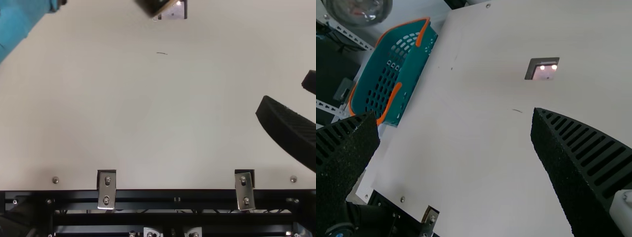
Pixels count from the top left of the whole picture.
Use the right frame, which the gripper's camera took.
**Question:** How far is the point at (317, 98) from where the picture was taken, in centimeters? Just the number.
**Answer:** 109.7

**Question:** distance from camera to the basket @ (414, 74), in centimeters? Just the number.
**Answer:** 70.9

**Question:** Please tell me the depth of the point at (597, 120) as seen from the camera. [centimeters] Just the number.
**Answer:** 37.4

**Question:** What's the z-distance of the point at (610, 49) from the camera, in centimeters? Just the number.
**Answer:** 40.4

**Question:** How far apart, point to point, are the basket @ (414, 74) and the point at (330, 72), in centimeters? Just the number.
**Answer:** 69.5

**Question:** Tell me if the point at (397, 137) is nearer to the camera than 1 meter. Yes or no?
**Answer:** yes

